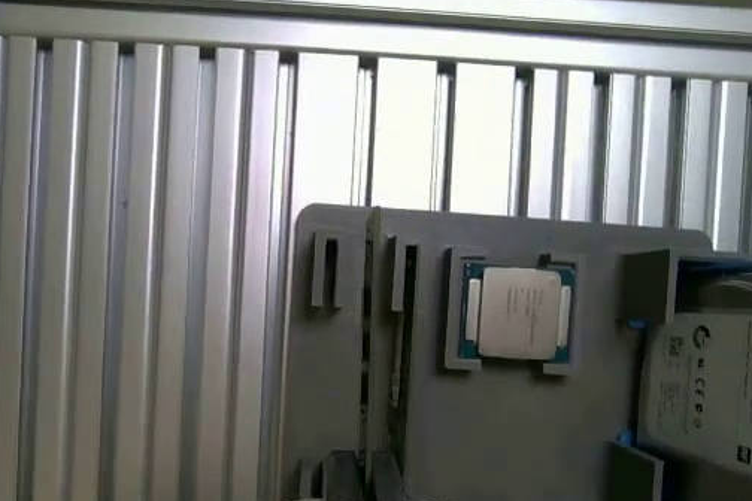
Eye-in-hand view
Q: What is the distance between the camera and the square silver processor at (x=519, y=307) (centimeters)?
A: 27.3 cm
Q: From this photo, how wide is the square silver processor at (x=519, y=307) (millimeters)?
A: 37 mm
